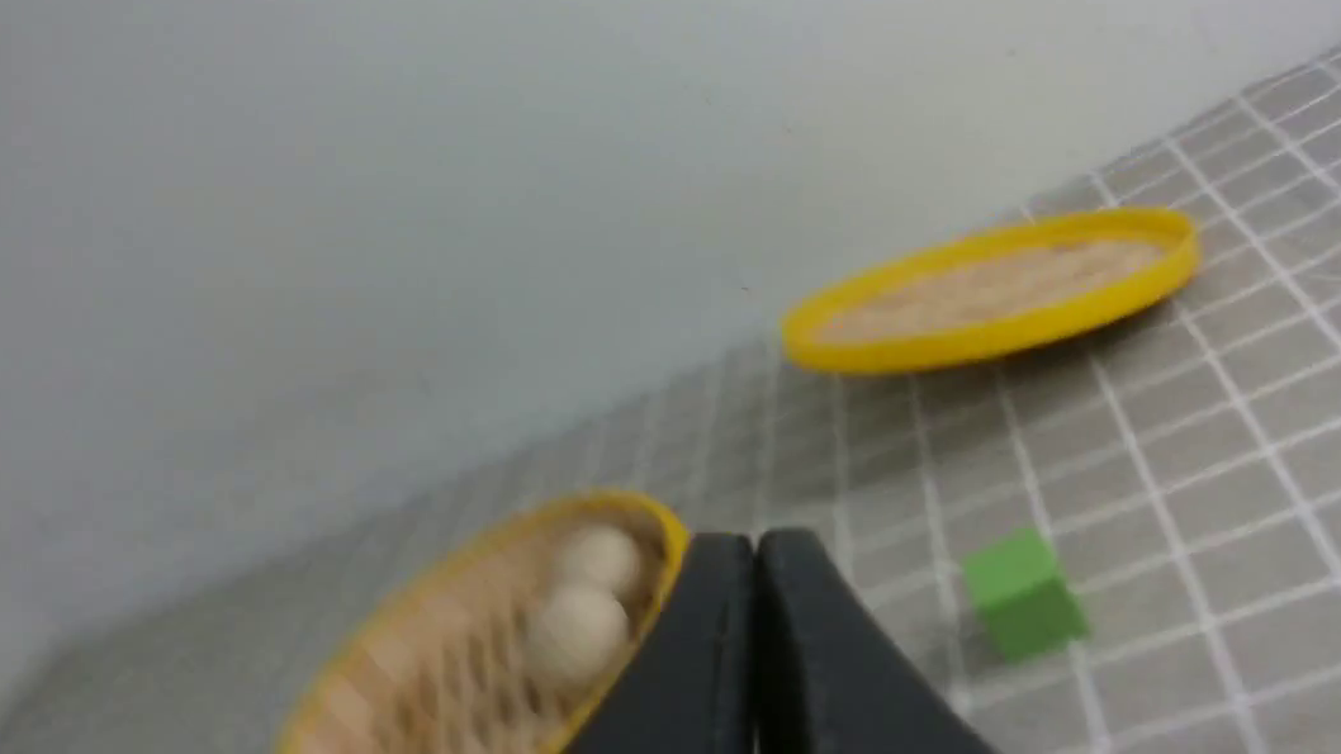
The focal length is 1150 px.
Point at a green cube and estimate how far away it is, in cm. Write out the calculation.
Pixel: (1027, 606)
Endpoints: (980, 620), (1063, 578)
Span in the image = √((1063 - 980)² + (620 - 578)²) = 93 px
Real span ≈ 3.6 cm
Depth = focal length · real span / span in the image = 1150 · 3.6 / 93 = 44.5 cm
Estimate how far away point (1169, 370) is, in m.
0.546
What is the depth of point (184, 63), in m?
0.761
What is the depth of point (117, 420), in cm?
88.4
